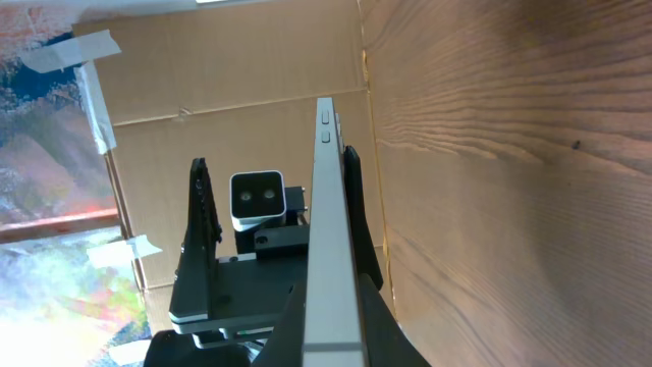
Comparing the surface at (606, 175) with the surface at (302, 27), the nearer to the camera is the surface at (606, 175).
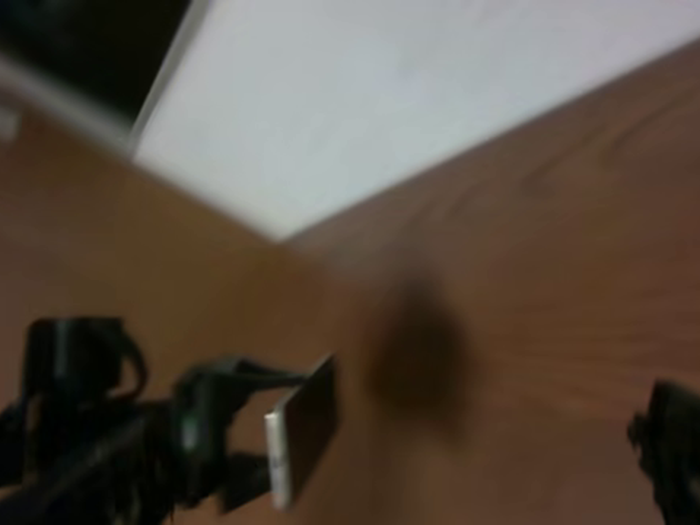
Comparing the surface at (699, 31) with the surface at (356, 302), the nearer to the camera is the surface at (699, 31).
